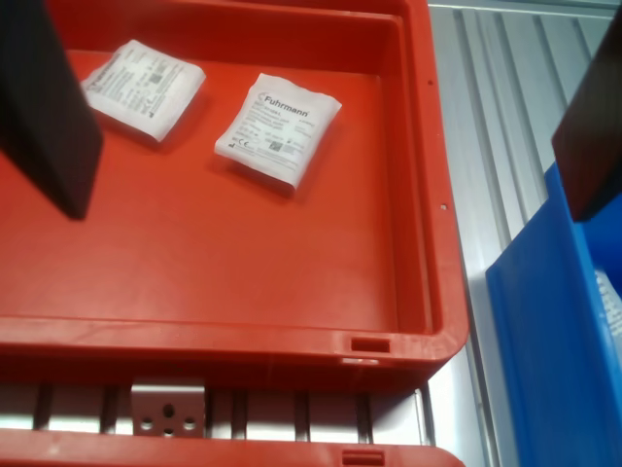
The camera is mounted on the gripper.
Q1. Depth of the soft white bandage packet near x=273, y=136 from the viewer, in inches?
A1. Relative to the camera, the soft white bandage packet near x=273, y=136 sits at a depth of 17.5 in.

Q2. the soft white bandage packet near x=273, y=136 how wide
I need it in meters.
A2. In reality, the soft white bandage packet near x=273, y=136 is 0.066 m wide.

